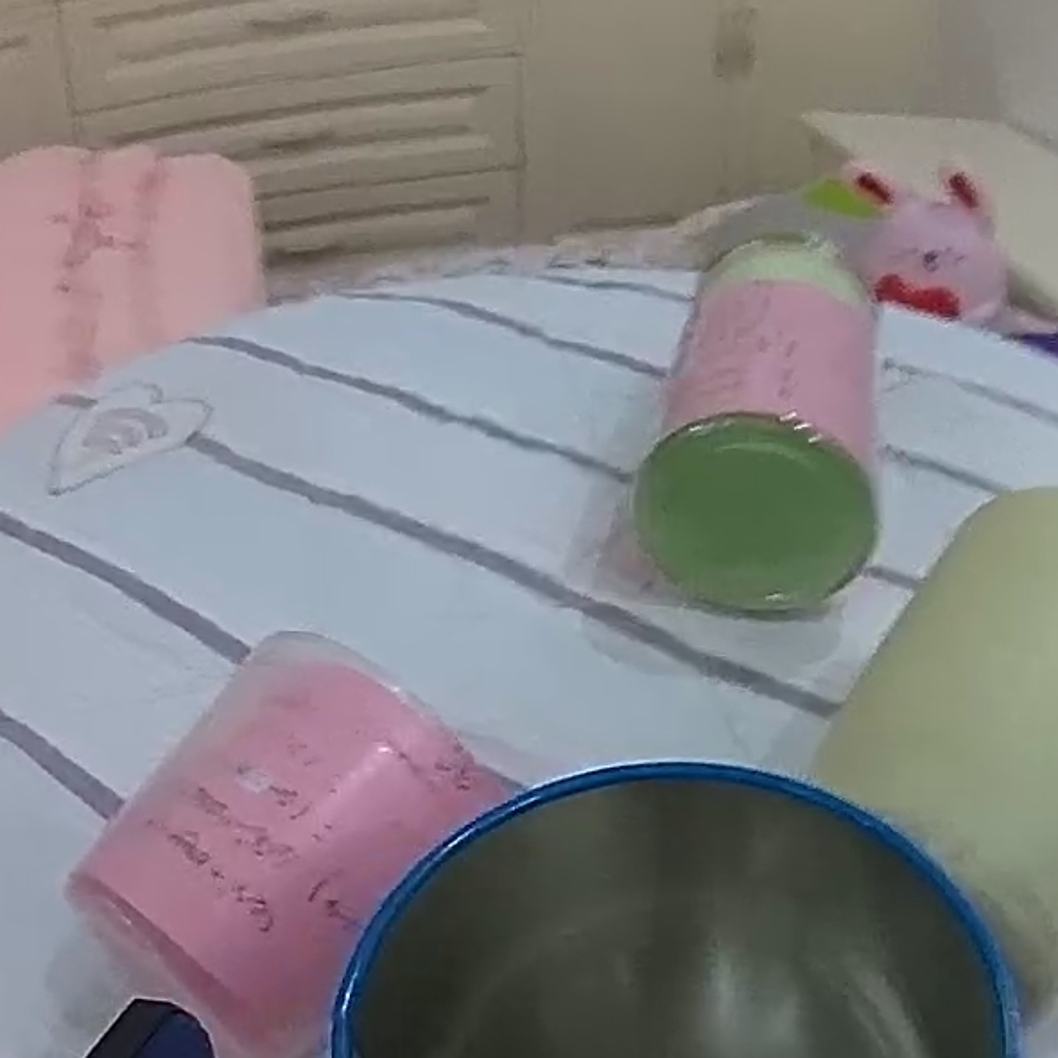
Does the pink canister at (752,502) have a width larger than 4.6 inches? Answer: no
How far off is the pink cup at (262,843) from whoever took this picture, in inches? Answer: In camera coordinates, the pink cup at (262,843) has a depth of 7.0 inches.
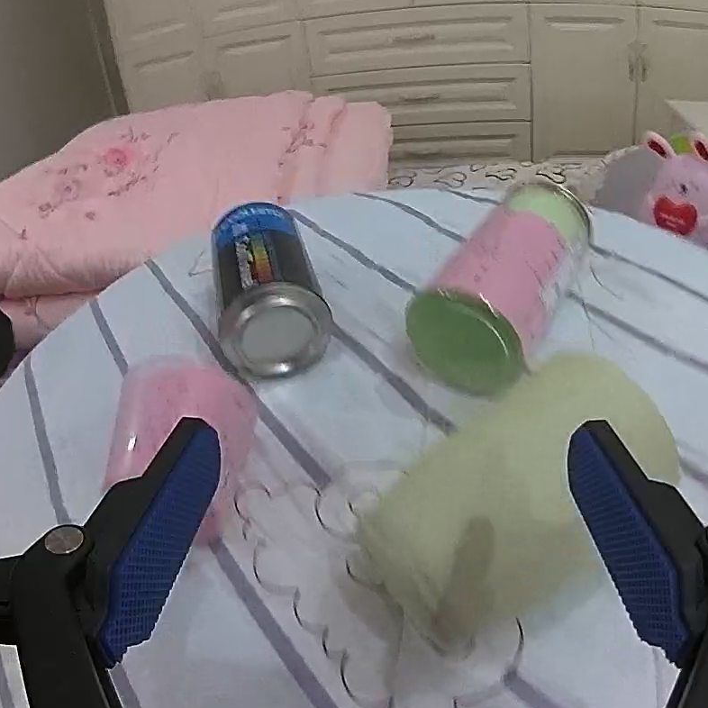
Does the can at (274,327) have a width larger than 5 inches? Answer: no
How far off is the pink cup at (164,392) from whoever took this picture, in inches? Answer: In camera coordinates, the pink cup at (164,392) has a depth of 8.9 inches.
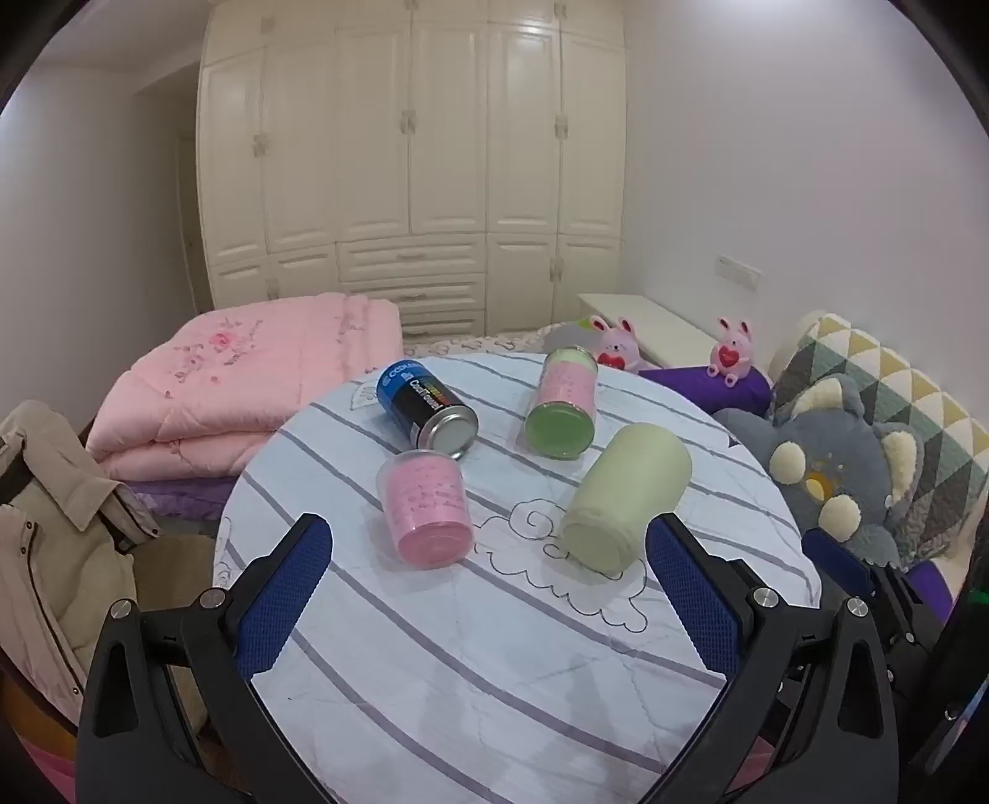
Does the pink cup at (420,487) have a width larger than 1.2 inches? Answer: yes
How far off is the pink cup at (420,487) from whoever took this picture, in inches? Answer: In camera coordinates, the pink cup at (420,487) has a depth of 9.9 inches.
